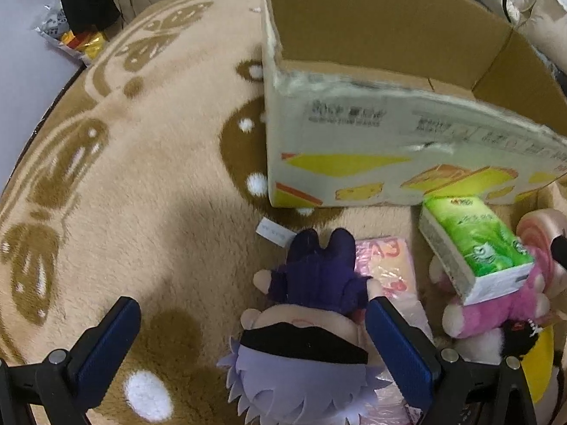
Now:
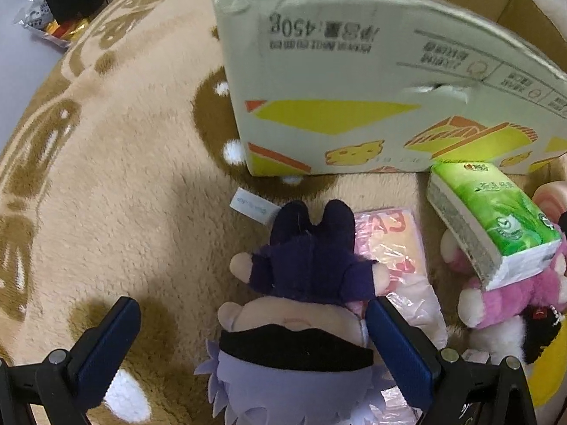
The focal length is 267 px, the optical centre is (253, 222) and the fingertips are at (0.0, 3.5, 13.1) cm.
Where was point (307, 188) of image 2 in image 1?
[317, 217]
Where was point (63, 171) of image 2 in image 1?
[93, 188]
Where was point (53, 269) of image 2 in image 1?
[80, 278]
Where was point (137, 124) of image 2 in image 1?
[168, 152]
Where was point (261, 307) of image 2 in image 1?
[276, 311]
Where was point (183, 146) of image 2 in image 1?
[211, 175]
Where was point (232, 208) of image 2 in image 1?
[258, 233]
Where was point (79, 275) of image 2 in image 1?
[107, 285]
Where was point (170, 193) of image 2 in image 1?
[198, 217]
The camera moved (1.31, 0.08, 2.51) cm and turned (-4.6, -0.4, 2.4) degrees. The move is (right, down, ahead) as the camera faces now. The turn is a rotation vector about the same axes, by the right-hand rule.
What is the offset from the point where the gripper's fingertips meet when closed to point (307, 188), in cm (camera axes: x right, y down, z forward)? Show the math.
Match in image 1: (317, 217)
Lens distortion: small
With the camera's turn undone = (317, 217) rotated by (4.6, 0.4, -2.4) degrees = (319, 193)
Disparity in x = 319 - 307 = 12 px
Pixels from centre = 319 - 253 = 66 px
Depth = (focal length · move right - pixels from centre · move ahead) / disparity = (267 · 1.31 - 66 · 2.51) / 12 = (349.77 - 165.66) / 12 = 184.11 / 12 = 15.3 cm
Right of the camera = (x - centre x) · depth / focal length = (307 - 253) · 15.3 / 267 = 3.1 cm
Down from the camera = (y - centre y) · depth / focal length = (188 - 222) · 15.3 / 267 = -1.9 cm
Offset = (right, down, depth) - fingertips = (3.1, -1.9, 15.3) - (0.0, 3.5, 13.1) = (3.1, -5.4, 2.2) cm
If I closed now, would that point be between the fingertips? no
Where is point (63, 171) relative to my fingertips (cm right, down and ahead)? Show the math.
Match in image 1: (93, 188)
Lens distortion: too large to triangulate
Depth ≈ 16.3 cm
Right of the camera ≈ -14.6 cm
Down from the camera ≈ -3.9 cm
Offset = (right, down, depth) - fingertips = (-14.6, -3.9, 16.3) - (0.0, 3.5, 13.1) = (-14.6, -7.4, 3.2) cm
If I closed now, would that point be between the fingertips? no
